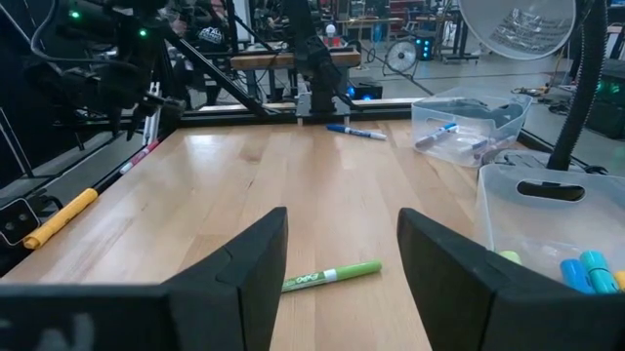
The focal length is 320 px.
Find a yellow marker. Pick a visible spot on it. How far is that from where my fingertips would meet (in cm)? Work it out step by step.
Where the fingertips would meet: at (342, 230), depth ≈ 10.9 cm
Yellow marker: at (37, 238), depth ≈ 37.6 cm
Forward = object depth - fingertip depth = 37.6 - 10.9 = 26.7 cm
Right of the fingertips ≈ -34.0 cm
Down from the fingertips ≈ 5.6 cm
Straight-line distance = sqrt(forward^2 + right^2 + down^2) = sqrt(26.7^2 + (-34.0)^2 + 5.6^2) = 43.6 cm
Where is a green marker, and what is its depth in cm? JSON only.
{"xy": [346, 272], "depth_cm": 30.6}
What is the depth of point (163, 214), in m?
0.431
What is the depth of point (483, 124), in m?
0.507
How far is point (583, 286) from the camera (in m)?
0.259
